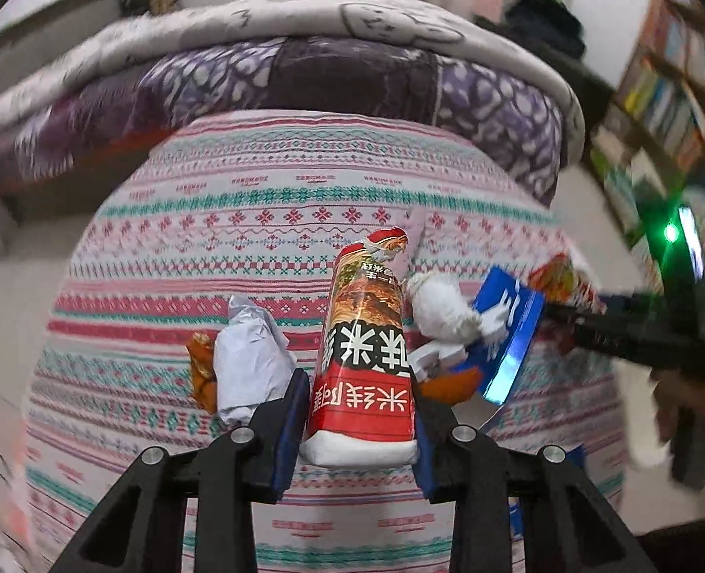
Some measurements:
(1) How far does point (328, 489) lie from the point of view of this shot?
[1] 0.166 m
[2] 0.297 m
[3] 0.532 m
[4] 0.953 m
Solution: 1
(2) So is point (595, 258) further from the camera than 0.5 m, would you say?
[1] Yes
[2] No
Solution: 1
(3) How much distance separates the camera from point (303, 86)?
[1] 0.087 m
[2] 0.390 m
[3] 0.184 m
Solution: 2
